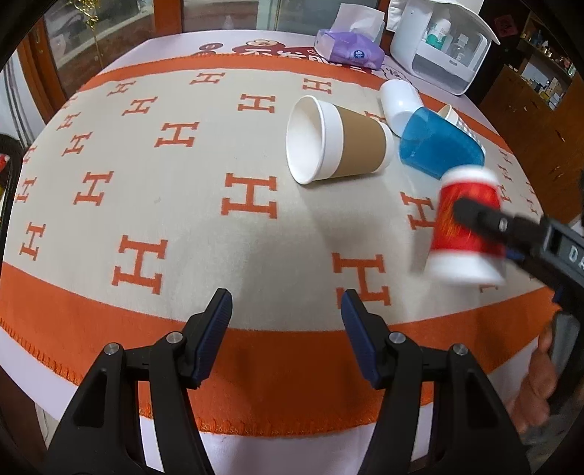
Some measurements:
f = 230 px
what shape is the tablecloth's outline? rounded, like an oval
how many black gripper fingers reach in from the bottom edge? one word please two
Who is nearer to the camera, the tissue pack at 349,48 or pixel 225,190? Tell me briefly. pixel 225,190
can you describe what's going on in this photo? a table is covered with a cream cloth that has an orange border and a repeating orange pattern. a few cups and containers sit toward the far right, along with a purple and white pack and a white holder at the back. black gripper fingers poke in from the bottom, and a blurry red and white object is on the right near a dark gripper-like part and a hand.
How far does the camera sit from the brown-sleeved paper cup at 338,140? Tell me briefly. Around 6.2 inches.
